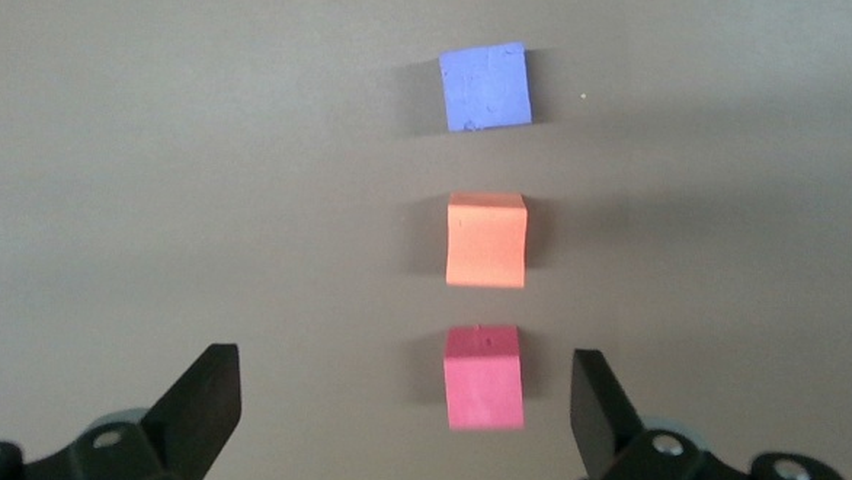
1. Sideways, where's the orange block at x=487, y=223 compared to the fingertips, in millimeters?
right by 45
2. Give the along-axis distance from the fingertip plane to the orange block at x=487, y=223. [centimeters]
26.8
